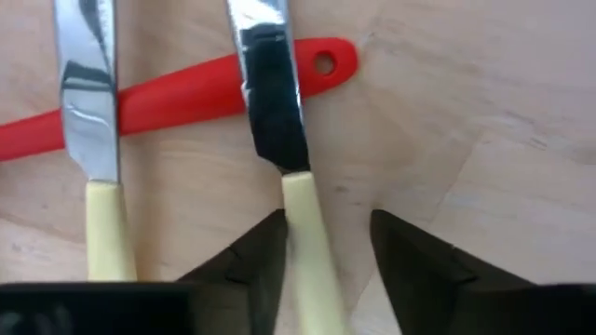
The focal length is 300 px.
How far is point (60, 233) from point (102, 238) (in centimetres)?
3.2

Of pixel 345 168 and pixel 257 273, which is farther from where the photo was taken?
pixel 345 168

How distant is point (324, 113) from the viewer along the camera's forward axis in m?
0.104

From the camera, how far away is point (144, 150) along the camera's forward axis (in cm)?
10.6

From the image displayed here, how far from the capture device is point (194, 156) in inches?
4.20

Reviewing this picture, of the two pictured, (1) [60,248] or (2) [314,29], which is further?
(1) [60,248]

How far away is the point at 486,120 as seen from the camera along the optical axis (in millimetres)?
102

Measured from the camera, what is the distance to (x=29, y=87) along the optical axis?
0.104m

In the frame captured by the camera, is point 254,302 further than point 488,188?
No

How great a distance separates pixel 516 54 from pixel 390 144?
1.93 inches

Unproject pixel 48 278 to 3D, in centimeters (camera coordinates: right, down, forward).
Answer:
(-10.3, 4.5, 12.3)

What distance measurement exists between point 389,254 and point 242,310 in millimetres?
51

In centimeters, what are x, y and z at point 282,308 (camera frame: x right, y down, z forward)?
(-0.6, 5.5, 11.8)

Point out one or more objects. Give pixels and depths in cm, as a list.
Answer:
- bench (484, 93): 10.0 cm
- red spatula (186, 98): 9.2 cm

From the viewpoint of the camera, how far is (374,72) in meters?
0.100

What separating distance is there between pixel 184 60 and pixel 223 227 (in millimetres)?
61

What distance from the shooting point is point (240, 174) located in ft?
0.354

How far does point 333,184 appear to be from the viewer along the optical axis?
0.361 feet
